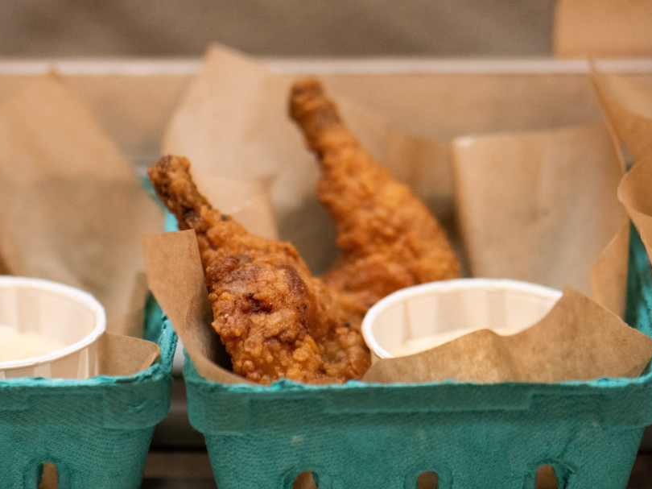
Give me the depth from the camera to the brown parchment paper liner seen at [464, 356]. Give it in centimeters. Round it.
About 35 cm.
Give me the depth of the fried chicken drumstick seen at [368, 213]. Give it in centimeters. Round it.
About 46 cm.
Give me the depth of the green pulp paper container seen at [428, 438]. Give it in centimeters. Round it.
About 34 cm.
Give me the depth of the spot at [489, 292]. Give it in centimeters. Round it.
About 42 cm.
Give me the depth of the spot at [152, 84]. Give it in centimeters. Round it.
About 51 cm.
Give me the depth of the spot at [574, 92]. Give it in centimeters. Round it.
About 50 cm.
